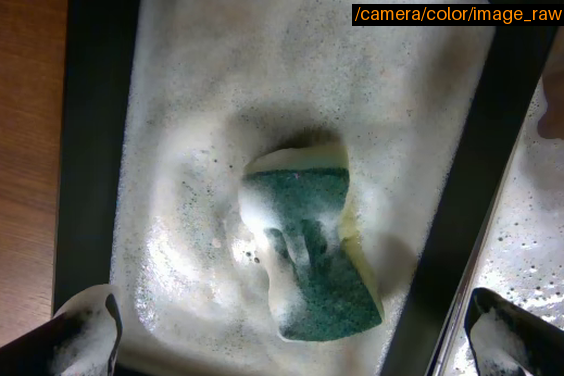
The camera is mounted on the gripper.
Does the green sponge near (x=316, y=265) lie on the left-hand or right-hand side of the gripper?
Right
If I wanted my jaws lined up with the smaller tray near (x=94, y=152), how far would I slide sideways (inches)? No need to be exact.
4 in left
